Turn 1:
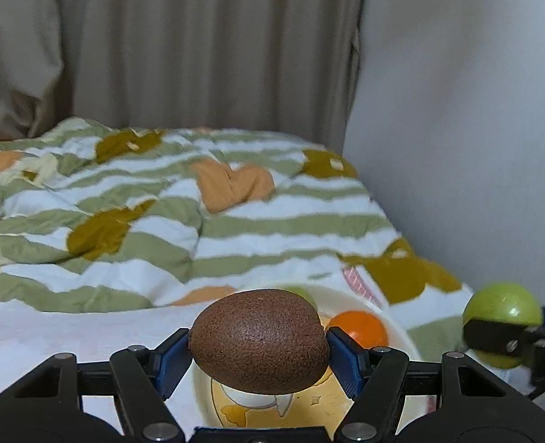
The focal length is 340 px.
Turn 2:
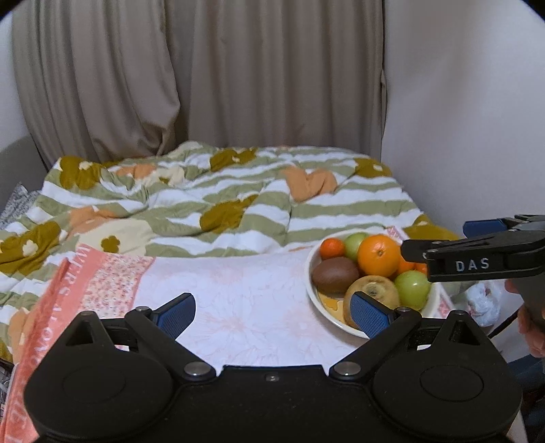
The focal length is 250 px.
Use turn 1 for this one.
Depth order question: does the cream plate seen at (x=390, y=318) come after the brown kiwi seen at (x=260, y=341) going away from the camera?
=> yes
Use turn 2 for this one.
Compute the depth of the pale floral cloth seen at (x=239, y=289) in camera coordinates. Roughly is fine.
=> It's about 36 cm away.
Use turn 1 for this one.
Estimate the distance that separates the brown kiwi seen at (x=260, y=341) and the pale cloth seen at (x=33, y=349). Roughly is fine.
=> 26 cm or so.
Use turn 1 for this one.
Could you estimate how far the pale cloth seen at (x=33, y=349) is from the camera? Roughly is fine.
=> 24 cm or so.
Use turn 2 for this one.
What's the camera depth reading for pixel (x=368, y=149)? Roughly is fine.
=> I'd say 137 cm.
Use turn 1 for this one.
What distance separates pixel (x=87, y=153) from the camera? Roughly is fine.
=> Its depth is about 91 cm.
